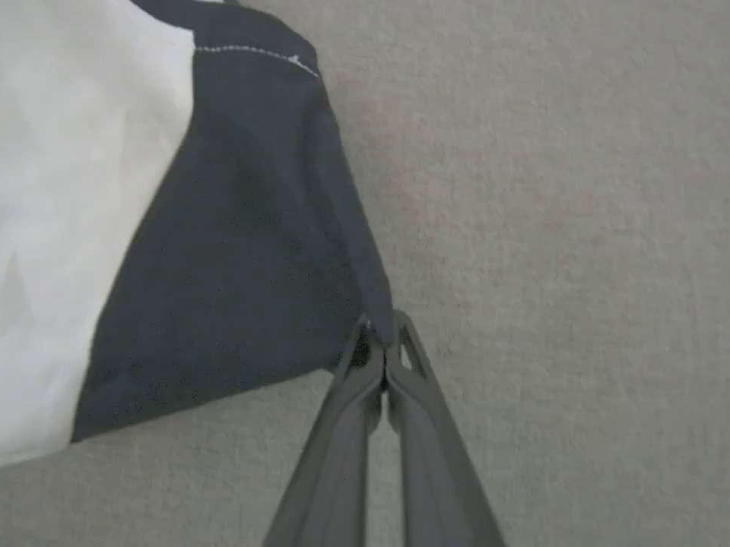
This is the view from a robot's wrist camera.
Prompt: How far does the camera sit from the black sleeve at pixel <242, 250> in millimeters? Leave out the unit.
Response: 153

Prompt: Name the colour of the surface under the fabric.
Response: The surface is greyish beige.

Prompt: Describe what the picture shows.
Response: A gripper's two grey fingers are pinching the corner of a dark part of a white and dark grey garment that lies on a plain greyish-beige, cloth-like surface.

Prompt: Please tell me the depth of pixel <461, 84> as seen from the camera. (in millimeters) Leave out the unit.
Response: 194

